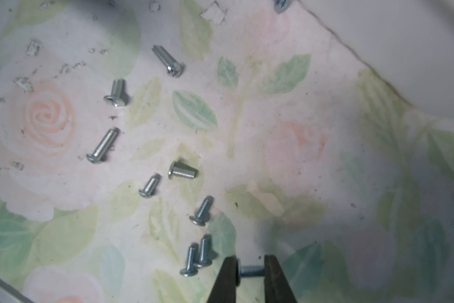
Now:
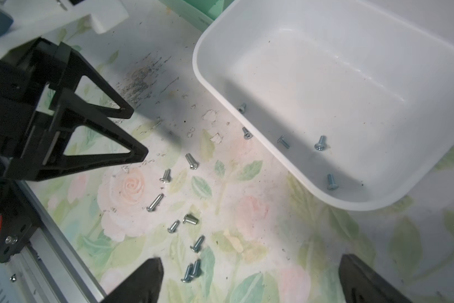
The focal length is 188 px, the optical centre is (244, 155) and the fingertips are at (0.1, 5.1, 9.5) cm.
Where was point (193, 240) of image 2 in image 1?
[192, 205]
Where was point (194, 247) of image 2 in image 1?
[197, 216]
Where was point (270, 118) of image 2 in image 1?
out of view
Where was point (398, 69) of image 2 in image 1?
out of view
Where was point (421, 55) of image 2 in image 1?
out of view
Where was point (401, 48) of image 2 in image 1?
out of view
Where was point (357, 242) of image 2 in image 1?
out of view
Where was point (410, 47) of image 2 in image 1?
out of view
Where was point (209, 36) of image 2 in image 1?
out of view
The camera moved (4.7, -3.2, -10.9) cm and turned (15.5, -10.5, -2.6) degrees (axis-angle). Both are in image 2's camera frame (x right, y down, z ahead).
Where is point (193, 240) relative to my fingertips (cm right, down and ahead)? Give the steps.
Match in image 1: (192, 205)
Lens distortion: small
Corrected for the turn = (192, 205) rotated by (-15.5, 10.5, 2.6) degrees = (220, 260)
Disparity in x = 220 - 193 = 27 px
Pixels from centre = 220 - 244 = -24 px
Depth = (focal length * move right - pixels from centre * move ahead) / disparity = (188 * 4.7 - (-24) * (-10.9)) / 27 = (883.6 - 261.6) / 27 = 622 / 27 = 23.0 cm
Right of the camera ≈ -6.2 cm
Down from the camera ≈ 9.7 cm
From the fingertips = (right, down, depth) - fingertips = (-6.2, 9.7, 23.0) - (0.1, 5.1, 9.5) = (-6.3, 4.6, 13.5) cm
Would closing now pinch that exact spot? no
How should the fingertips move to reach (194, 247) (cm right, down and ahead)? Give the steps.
Match in image 1: (197, 216)
Lens distortion: small
Corrected for the turn = (197, 216) rotated by (-15.5, 10.5, 2.6) degrees = (225, 274)
Disparity in x = 225 - 194 = 31 px
Pixels from centre = 225 - 244 = -19 px
Depth = (focal length * move right - pixels from centre * move ahead) / disparity = (188 * 4.7 - (-19) * (-10.9)) / 31 = (883.6 - 207.1) / 31 = 676.5 / 31 = 21.8 cm
Right of the camera ≈ -5.7 cm
Down from the camera ≈ 9.9 cm
From the fingertips = (right, down, depth) - fingertips = (-5.7, 9.9, 21.8) - (0.1, 5.1, 9.5) = (-5.8, 4.8, 12.3) cm
Would closing now pinch that exact spot? no
